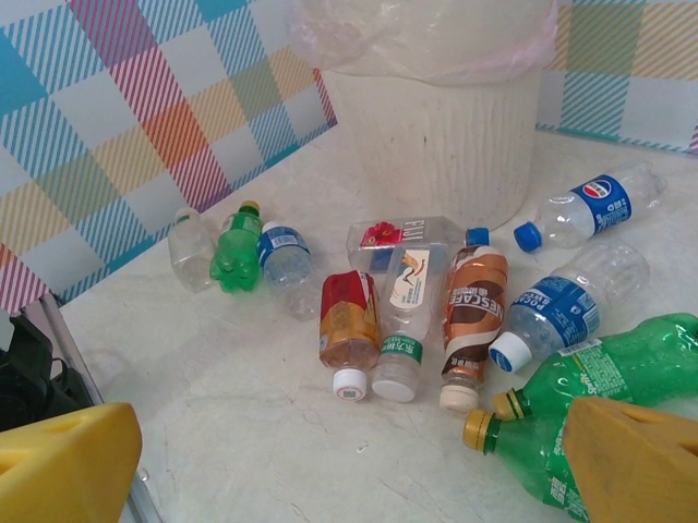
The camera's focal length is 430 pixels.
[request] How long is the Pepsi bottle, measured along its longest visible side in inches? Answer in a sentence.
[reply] I'd say 6.2 in.
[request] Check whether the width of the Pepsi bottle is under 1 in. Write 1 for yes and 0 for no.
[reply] 0
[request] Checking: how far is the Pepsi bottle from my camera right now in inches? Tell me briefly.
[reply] Maybe 17.6 in.
